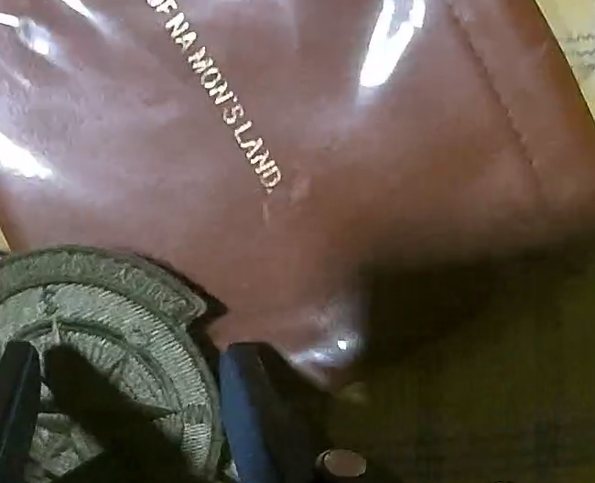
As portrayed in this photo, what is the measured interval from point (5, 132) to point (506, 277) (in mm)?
126

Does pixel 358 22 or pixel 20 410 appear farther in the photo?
pixel 358 22

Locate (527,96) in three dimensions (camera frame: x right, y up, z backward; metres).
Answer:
(0.050, 0.028, -0.109)

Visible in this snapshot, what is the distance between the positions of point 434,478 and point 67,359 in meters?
0.094

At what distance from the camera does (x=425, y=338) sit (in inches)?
5.07

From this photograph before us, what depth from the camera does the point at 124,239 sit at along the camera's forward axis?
128 millimetres

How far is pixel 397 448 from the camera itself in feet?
0.417

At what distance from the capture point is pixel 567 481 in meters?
0.114

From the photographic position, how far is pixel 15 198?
0.127 metres

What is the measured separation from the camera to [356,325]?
128mm

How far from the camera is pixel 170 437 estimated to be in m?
0.130

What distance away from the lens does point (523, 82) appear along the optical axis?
0.109 m

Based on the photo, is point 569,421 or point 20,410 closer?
point 20,410

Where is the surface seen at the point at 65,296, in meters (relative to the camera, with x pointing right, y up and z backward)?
(-0.055, -0.014, -0.128)

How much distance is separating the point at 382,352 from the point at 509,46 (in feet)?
0.237

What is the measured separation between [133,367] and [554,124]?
11.0 cm

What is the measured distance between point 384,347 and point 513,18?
3.02 inches

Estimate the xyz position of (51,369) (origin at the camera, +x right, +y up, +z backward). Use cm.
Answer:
(-6.0, -3.3, -12.8)

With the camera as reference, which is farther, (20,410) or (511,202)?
(511,202)

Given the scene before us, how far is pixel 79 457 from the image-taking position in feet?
0.418

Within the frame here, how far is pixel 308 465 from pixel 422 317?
2.04 inches
